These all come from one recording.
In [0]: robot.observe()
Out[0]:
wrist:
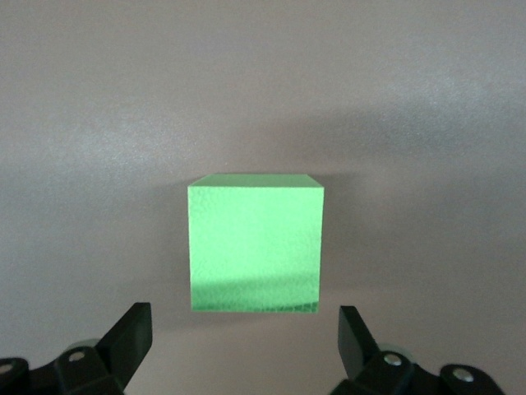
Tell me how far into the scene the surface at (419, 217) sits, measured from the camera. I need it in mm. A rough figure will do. approx. 202 millimeters
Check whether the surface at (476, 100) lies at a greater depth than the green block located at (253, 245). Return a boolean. true
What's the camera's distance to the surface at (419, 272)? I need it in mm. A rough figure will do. approx. 208 millimeters
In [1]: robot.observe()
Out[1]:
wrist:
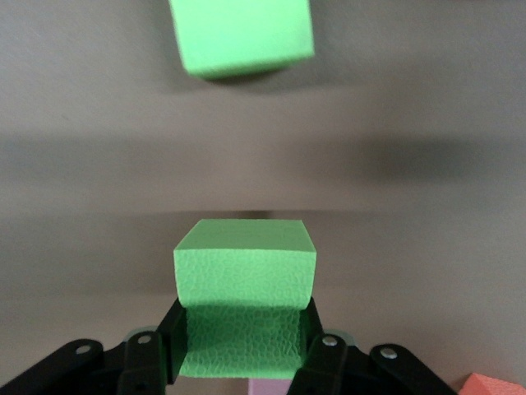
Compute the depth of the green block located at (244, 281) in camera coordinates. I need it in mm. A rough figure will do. approx. 135 millimeters
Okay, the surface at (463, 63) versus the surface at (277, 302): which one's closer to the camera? the surface at (277, 302)
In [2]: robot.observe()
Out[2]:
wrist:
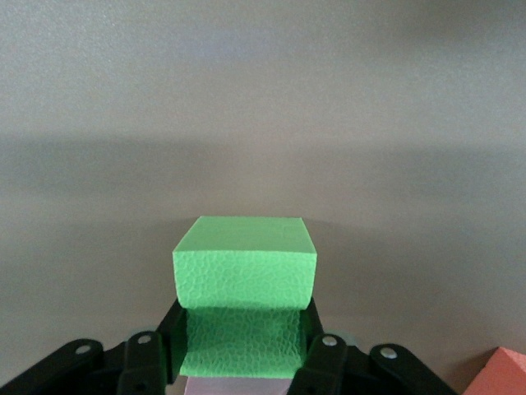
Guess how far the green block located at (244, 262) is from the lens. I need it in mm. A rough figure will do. approx. 131 millimeters
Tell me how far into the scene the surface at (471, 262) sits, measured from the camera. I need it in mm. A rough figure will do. approx. 199 millimeters
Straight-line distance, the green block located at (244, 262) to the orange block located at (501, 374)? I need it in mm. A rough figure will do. approx. 211 millimeters
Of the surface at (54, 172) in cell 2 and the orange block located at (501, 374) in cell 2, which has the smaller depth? the surface at (54, 172) in cell 2
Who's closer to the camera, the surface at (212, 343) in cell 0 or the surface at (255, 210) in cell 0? the surface at (255, 210) in cell 0
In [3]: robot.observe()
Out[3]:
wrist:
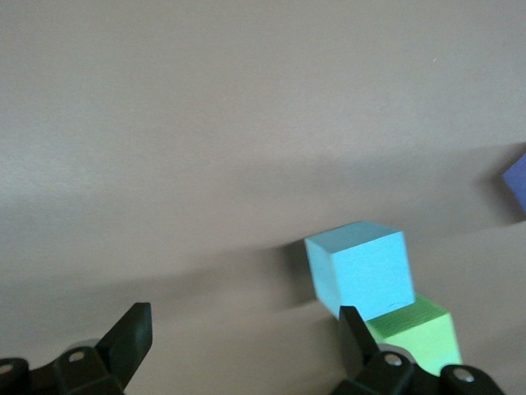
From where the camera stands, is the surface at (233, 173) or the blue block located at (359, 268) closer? the blue block located at (359, 268)
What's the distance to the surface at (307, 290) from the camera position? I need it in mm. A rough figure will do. approx. 288 millimeters
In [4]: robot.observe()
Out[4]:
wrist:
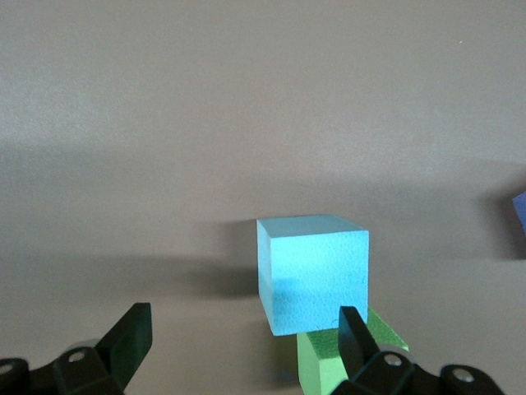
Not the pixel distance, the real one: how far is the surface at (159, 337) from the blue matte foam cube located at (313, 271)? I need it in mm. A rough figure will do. approx. 131 millimeters
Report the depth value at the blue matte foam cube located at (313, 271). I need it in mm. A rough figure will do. approx. 179 millimeters
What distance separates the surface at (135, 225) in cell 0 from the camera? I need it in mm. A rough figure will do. approx. 203 millimeters
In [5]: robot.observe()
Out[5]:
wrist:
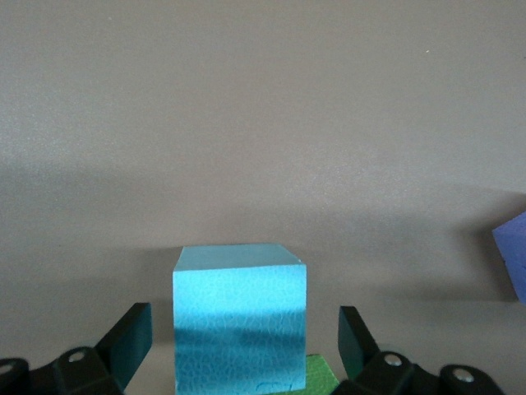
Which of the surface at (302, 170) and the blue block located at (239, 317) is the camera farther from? the surface at (302, 170)
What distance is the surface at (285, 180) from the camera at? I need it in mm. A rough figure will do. approx. 200 millimeters
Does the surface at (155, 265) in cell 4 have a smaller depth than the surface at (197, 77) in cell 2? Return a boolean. false
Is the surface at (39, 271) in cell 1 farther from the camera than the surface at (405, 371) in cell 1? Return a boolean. true
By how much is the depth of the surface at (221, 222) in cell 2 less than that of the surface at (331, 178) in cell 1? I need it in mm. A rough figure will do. 53 millimeters
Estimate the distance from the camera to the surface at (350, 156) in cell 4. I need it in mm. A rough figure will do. approx. 239 millimeters
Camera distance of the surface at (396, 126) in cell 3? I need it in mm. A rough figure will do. approx. 294 millimeters
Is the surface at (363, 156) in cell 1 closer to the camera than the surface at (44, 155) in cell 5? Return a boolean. false
